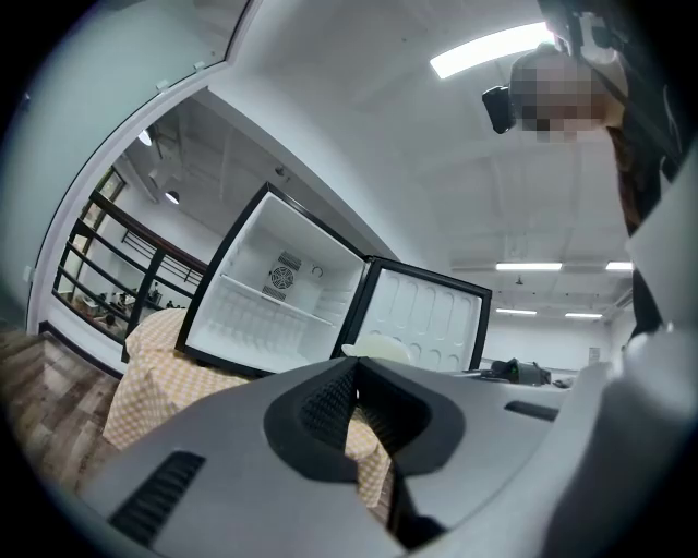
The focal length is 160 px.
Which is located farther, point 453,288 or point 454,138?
point 454,138

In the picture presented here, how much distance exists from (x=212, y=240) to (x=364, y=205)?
346.7 cm

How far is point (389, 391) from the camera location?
74 mm

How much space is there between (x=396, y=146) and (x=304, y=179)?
1686 millimetres

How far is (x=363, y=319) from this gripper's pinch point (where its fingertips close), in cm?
36.5

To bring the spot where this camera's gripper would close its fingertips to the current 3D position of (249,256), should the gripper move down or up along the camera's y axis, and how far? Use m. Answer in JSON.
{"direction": "up", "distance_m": 0.130}

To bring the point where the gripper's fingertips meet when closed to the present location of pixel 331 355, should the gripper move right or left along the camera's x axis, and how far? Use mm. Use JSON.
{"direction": "left", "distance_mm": 69}

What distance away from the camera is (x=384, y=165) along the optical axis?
2112 mm

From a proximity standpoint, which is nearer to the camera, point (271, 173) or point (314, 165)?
point (314, 165)

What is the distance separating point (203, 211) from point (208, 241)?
0.659 m

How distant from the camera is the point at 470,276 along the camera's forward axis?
4017 millimetres

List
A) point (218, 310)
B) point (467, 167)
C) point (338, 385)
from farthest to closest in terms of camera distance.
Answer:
point (467, 167), point (218, 310), point (338, 385)

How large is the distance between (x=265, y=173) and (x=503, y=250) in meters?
5.096

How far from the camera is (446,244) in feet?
11.552

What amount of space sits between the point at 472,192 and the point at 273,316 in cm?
333.4

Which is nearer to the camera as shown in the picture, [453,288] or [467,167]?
[453,288]

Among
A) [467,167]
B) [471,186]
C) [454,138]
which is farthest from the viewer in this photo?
[471,186]

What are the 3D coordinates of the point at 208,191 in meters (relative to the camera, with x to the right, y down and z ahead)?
(-2.945, -1.819, 2.549)

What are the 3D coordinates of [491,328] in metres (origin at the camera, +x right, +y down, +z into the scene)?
(4.838, 1.725, 4.562)

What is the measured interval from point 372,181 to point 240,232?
2.102 m

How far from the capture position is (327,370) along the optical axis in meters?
0.087

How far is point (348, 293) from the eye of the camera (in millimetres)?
544

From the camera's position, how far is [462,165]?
195.9cm

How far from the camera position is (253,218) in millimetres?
357

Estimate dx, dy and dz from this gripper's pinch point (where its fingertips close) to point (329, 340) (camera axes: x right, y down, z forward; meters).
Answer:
(-0.074, 0.142, 0.388)

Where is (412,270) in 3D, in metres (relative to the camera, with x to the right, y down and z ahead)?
(0.195, -0.025, 0.502)

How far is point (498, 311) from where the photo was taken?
14.393 feet
